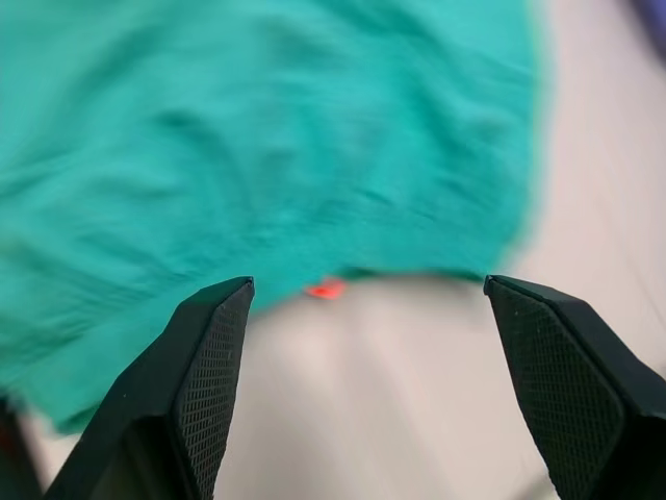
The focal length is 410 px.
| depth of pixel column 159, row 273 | 16 centimetres. |
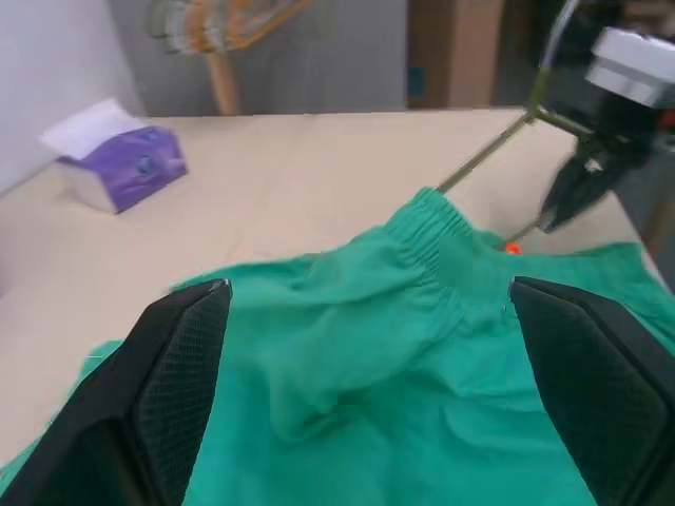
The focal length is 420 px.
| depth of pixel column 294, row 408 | 23 centimetres. |
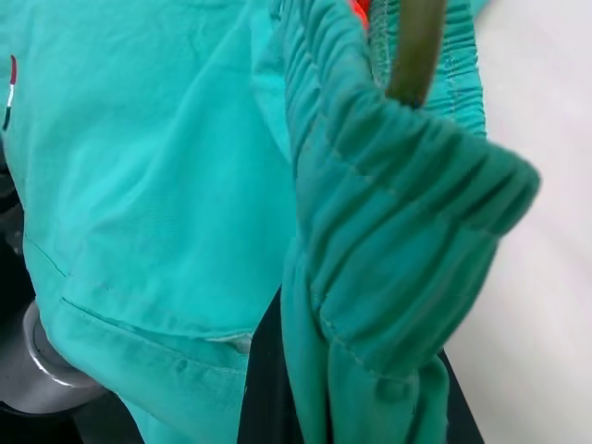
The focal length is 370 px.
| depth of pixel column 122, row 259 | 12 centimetres. |
